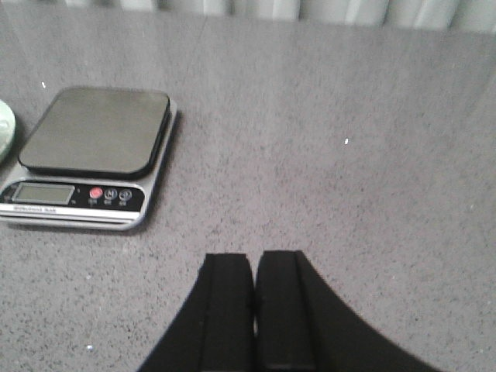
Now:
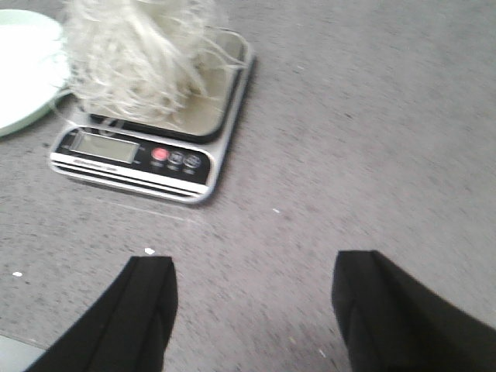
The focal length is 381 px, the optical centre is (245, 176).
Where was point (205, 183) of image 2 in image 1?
[138, 210]
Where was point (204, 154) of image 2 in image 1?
[136, 188]
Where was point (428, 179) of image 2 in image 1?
[332, 186]
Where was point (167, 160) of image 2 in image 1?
[101, 196]
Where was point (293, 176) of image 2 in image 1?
[218, 198]
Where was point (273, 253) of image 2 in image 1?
hidden
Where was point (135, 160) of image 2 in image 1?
[72, 200]
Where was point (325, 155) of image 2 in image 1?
[245, 179]
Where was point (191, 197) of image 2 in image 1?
[125, 223]
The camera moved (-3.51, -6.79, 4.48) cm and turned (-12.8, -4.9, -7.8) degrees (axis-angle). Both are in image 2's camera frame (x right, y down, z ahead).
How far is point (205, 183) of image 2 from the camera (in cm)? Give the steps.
Same point in image 1: (138, 210)
Lens distortion: small
Corrected for the turn = (138, 210) rotated by (12.8, 4.9, 7.8) degrees = (174, 112)
Disparity in y = 112 - 183 = -71 px
Pixels from centre = 112 - 176 = -64 px
Depth = (focal length * move down - pixels from centre * move ahead) / disparity = (381 * (-6.79) - (-64) * 4.48) / (-71) = (-2586.99 - (-286.72)) / (-71) = -2300.27 / (-71) = 32.4 cm
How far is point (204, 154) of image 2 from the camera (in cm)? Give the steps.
Same point in image 1: (136, 188)
Lens distortion: small
Corrected for the turn = (136, 188) rotated by (12.8, 4.9, 7.8) degrees = (174, 90)
Disparity in y = 90 - 154 = -64 px
Pixels from centre = 90 - 176 = -86 px
Depth = (focal length * move down - pixels from centre * move ahead) / disparity = (381 * (-6.79) - (-86) * 4.48) / (-64) = (-2586.99 - (-385.28)) / (-64) = -2201.71 / (-64) = 34.4 cm
